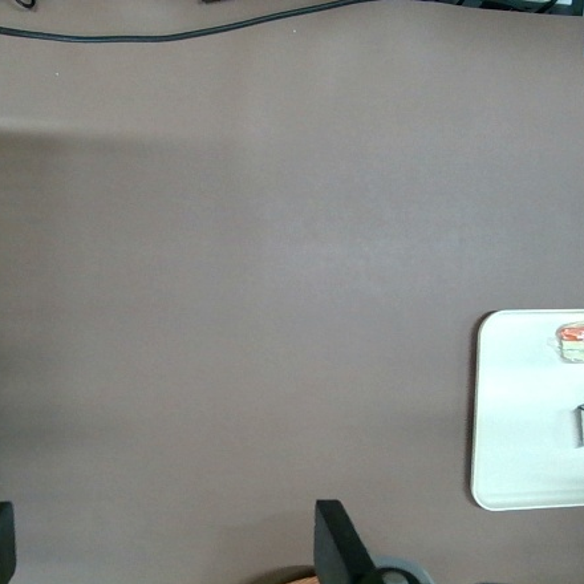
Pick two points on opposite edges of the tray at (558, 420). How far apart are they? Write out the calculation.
Physical span ≈ 26.0 cm
Opposite edges: (558, 311), (558, 506)
Span in pixels = 506 - 311 = 195 px
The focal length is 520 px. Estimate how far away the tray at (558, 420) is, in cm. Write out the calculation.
Distance = focal length × physical span / span in pixels = 520 × 26.0 / 195 = 69.3 cm
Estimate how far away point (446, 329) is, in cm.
63.3
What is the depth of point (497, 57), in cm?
60.4
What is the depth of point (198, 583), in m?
0.64
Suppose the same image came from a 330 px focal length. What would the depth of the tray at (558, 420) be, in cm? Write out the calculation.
Distance = focal length × physical span / span in pixels = 330 × 26.0 / 195 = 44.0 cm
